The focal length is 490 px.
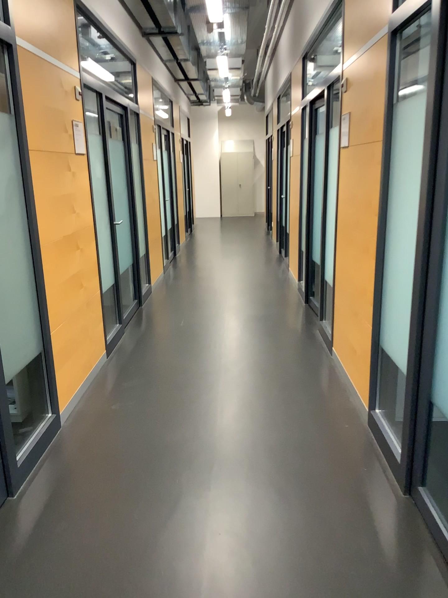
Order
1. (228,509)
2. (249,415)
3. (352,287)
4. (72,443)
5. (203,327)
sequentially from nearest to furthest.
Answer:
(228,509), (72,443), (249,415), (352,287), (203,327)

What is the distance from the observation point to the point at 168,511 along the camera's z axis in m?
2.17

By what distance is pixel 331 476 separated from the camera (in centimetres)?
239

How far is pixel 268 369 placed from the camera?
3680mm

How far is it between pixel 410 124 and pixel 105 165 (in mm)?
2637

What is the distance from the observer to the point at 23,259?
2.49 metres

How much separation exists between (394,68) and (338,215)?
1345 mm

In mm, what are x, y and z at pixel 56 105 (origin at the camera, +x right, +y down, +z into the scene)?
(-970, -1087, 2871)

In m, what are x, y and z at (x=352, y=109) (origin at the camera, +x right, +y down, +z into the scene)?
(0.81, -1.15, 3.10)

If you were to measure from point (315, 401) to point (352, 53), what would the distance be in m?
2.21

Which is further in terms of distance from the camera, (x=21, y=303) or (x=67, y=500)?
(x=21, y=303)

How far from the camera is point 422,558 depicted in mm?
1890

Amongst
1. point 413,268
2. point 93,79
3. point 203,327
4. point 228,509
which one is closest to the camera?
point 413,268

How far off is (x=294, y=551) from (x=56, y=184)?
228 centimetres

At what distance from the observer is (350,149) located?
10.4 feet

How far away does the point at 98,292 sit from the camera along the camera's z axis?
3.74 m

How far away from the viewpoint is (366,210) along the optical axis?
9.23 feet

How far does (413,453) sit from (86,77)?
313 centimetres

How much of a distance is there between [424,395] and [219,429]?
1230 mm

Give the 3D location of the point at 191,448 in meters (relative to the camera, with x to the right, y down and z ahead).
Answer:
(-0.17, 0.84, 2.65)

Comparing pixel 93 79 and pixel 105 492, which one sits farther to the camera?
pixel 93 79

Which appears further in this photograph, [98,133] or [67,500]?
[98,133]

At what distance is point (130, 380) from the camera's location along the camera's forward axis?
11.6 ft
